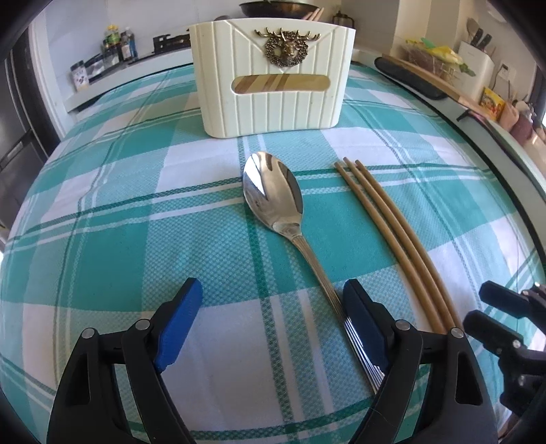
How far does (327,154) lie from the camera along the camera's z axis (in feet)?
0.625

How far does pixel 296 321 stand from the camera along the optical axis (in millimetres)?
106

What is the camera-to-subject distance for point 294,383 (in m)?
0.086

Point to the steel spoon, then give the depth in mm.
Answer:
[273,195], 138 mm

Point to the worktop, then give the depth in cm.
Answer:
(102, 212), 14.7 cm

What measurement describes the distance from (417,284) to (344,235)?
6.4cm

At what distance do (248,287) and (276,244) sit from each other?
0.108ft

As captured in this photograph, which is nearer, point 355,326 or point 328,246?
point 355,326

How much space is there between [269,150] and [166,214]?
109mm

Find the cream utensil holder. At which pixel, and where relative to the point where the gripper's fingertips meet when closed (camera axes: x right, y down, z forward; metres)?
(271, 79), offset (0.001, -0.168, 0.028)

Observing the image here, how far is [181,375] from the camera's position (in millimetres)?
86

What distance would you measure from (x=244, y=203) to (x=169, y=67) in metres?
0.585

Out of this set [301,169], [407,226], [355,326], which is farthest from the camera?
[301,169]

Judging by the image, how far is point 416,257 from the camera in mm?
124

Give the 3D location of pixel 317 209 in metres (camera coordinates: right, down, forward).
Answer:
(0.034, -0.012, 0.151)

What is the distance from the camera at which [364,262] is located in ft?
0.417

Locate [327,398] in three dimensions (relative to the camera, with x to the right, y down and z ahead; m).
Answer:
(0.029, 0.090, 0.080)

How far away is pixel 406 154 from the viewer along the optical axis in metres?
0.203

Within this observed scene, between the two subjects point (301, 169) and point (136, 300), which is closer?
point (136, 300)

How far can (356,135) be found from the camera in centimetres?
21.7
